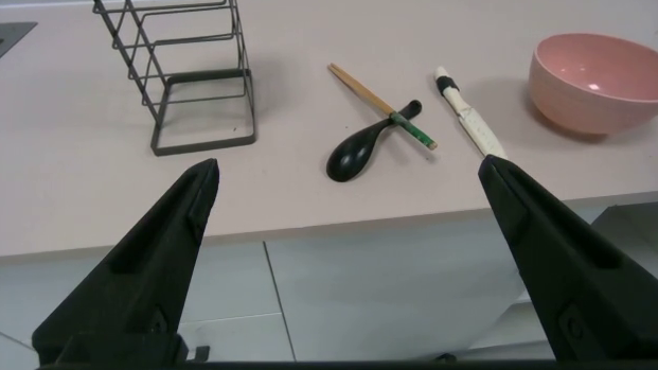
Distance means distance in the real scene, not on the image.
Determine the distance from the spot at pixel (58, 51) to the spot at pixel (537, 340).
approx. 1185 mm

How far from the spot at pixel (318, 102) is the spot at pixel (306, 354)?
approx. 466 mm

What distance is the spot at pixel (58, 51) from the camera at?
approx. 567 mm

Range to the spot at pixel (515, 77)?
approx. 496 mm

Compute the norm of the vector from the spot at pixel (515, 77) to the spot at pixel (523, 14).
approx. 269 mm

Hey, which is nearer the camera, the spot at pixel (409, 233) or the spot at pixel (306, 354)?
the spot at pixel (409, 233)

